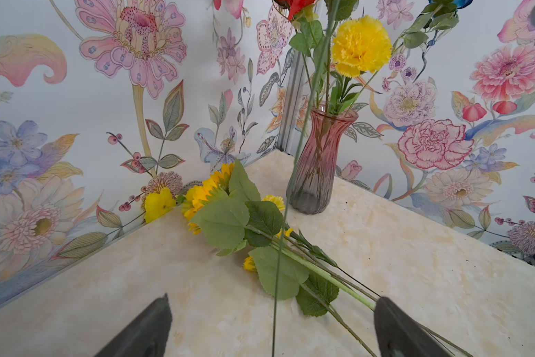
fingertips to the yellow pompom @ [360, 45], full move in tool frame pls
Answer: Right: 101 millimeters; up: 98 millimeters; forward: 245 millimeters.
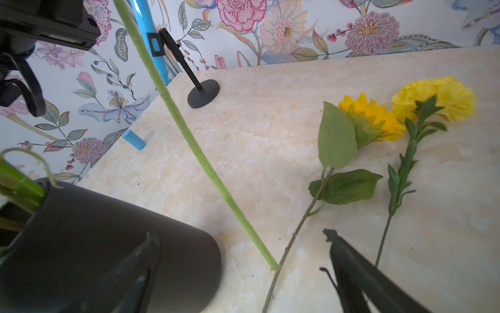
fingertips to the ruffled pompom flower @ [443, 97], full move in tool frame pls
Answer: Right: 250 millimeters; up: 45 millimeters; forward: 163 millimeters.
